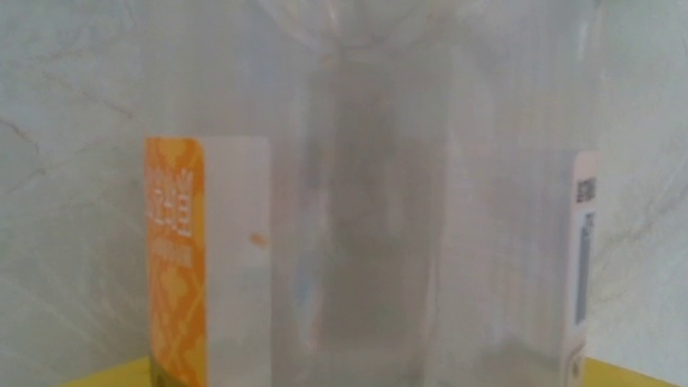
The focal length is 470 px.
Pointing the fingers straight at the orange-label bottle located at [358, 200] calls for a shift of 0.1 centimetres to the right and 2.7 centimetres up.
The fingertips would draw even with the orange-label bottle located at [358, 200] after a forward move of 1.9 centimetres.
